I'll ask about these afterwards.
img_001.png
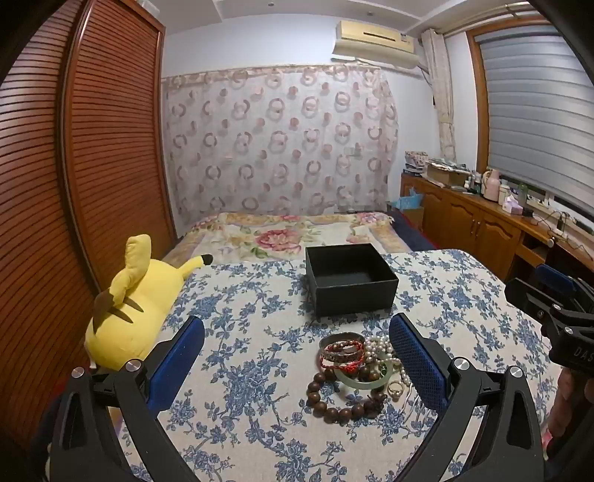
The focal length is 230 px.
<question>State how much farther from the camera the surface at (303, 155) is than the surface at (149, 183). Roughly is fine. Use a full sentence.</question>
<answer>In this image, the surface at (303, 155) is behind the surface at (149, 183) by roughly 1.1 m.</answer>
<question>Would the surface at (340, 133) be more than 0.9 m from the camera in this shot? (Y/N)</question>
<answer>Y</answer>
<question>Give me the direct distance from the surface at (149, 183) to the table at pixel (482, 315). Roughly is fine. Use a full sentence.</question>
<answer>The distance separating the surface at (149, 183) and the table at pixel (482, 315) is roughly 1.4 m.</answer>
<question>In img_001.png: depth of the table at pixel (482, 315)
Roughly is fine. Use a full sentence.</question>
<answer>In camera coordinates, the table at pixel (482, 315) has a depth of 0.3 m.</answer>
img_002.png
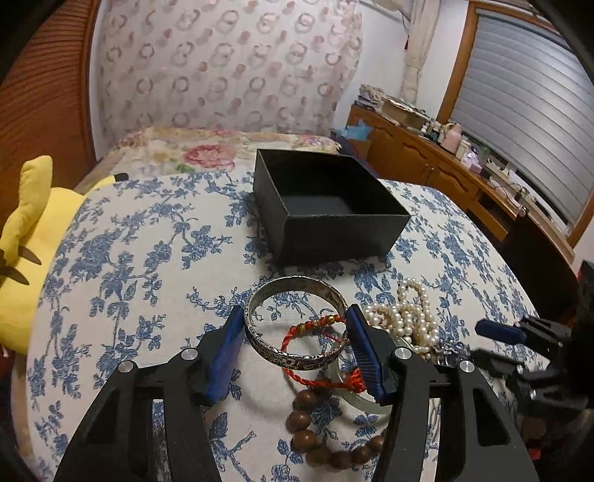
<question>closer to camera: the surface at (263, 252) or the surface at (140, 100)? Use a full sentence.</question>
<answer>Weighing the surface at (263, 252) against the surface at (140, 100) for camera distance, the nearer is the surface at (263, 252).</answer>
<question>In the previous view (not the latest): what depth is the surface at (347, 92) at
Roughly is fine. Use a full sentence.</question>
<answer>The distance between the camera and the surface at (347, 92) comes out to 1.8 m.</answer>
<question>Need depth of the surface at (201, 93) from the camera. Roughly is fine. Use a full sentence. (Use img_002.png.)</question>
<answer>Measured from the camera, the surface at (201, 93) is 1.4 m away.</answer>
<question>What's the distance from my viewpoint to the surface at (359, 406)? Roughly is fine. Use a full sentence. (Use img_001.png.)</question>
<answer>Along the camera's viewing axis, the surface at (359, 406) is 0.2 m out.</answer>
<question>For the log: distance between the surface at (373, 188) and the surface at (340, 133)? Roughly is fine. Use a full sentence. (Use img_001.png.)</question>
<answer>The segment joining the surface at (373, 188) and the surface at (340, 133) has a length of 0.7 m.</answer>
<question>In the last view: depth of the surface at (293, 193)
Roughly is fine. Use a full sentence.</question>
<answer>In camera coordinates, the surface at (293, 193) has a depth of 0.3 m.</answer>
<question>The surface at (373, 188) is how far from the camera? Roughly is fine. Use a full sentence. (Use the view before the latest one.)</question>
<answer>The range from the camera to the surface at (373, 188) is 2.2 m.</answer>
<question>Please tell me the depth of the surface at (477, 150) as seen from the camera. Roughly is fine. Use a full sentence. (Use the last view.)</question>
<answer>The estimated depth of the surface at (477, 150) from the camera is 1.2 m.</answer>
